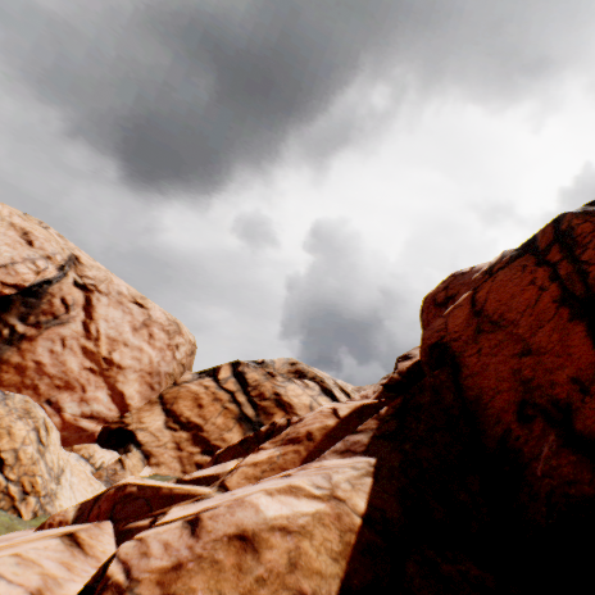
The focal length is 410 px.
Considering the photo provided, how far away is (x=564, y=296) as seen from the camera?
1163 cm

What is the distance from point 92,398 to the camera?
31820 mm

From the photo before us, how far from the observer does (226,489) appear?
12.6m

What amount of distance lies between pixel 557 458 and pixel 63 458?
74.5 ft

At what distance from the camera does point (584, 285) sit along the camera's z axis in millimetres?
11311

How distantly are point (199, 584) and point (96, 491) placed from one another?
783 inches

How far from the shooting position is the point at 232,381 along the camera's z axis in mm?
38538

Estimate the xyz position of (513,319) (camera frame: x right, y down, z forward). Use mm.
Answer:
(6380, 638, 12736)

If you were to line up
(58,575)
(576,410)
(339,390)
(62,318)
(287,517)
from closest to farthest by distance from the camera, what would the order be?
(287,517), (58,575), (576,410), (62,318), (339,390)

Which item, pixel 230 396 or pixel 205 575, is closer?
pixel 205 575

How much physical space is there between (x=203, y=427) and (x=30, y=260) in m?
18.7

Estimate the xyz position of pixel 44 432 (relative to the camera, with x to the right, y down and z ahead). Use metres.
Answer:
(-12.89, 6.82, 20.37)

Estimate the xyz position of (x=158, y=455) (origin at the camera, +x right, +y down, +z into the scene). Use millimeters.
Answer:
(-10293, 11513, 30031)

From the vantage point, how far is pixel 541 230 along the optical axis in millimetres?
13983

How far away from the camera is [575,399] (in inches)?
396

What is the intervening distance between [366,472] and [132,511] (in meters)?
7.91

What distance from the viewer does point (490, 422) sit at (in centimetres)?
1151

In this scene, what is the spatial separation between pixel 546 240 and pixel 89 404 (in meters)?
31.8

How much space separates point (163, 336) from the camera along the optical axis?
39039 mm

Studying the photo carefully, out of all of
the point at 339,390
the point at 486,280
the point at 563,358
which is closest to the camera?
the point at 563,358

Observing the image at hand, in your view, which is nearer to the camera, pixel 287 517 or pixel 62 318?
pixel 287 517

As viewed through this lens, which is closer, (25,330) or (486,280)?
(486,280)

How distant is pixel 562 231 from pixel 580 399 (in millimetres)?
5625
